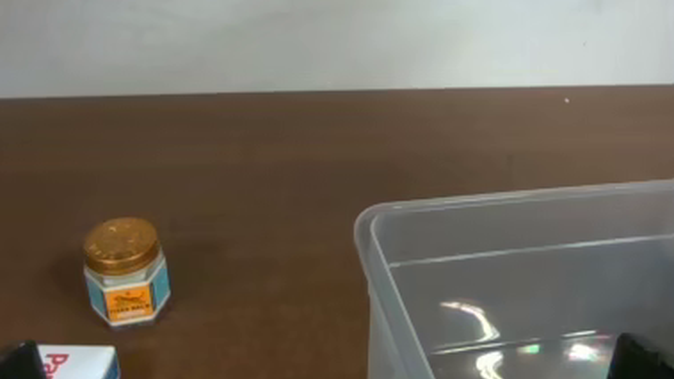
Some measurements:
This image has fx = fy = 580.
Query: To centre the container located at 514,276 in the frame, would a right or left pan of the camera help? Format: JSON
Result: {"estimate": "right"}
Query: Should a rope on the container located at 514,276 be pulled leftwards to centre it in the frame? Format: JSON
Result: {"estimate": "yes"}
